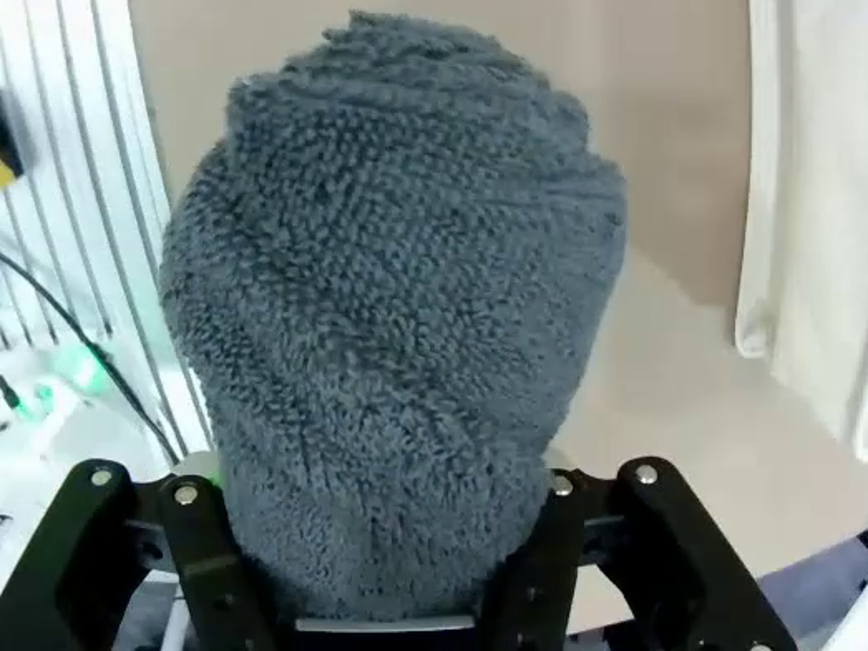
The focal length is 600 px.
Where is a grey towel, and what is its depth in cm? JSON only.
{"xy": [394, 354], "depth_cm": 8.3}
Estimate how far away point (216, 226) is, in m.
0.085
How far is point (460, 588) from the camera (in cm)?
8.9
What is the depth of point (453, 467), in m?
0.083
